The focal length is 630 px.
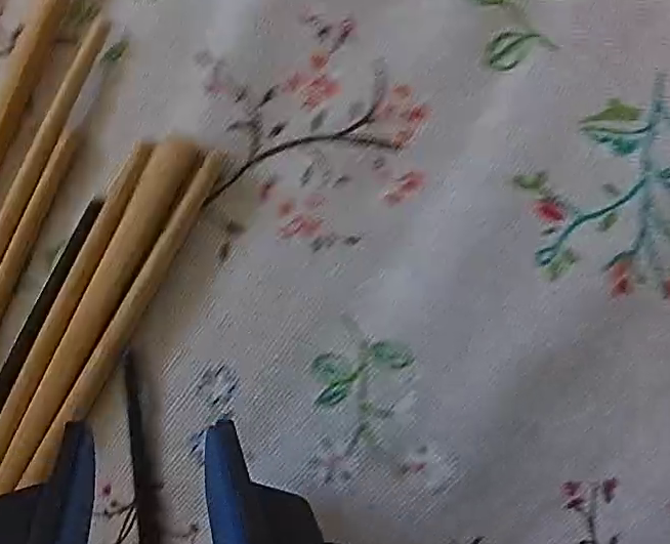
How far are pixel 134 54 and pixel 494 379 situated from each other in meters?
0.109

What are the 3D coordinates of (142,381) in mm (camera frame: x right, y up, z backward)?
(-46, -27, -148)

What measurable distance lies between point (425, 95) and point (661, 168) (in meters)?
0.051

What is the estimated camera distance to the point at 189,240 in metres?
0.142

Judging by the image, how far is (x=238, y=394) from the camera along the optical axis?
0.142 m

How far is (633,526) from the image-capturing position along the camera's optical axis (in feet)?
0.394

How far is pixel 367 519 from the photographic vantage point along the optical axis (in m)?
0.135

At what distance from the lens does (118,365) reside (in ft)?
0.489

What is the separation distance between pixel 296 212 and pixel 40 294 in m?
0.072

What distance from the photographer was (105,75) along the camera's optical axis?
0.142 m

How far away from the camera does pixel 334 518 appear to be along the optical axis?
5.40 inches

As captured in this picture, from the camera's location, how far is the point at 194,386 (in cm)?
14.5

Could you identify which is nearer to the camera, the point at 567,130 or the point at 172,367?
the point at 567,130

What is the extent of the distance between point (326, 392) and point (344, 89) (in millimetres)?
65

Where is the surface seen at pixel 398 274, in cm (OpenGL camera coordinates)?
(1.3, 0.0, -13.1)

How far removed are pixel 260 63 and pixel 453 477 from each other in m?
0.098

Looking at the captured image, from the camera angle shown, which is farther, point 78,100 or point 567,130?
point 78,100

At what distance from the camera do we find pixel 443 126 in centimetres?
12.6

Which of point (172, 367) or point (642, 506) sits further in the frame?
point (172, 367)

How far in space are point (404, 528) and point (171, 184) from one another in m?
0.093

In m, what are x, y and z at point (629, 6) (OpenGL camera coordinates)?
(0.064, 0.053, -0.112)
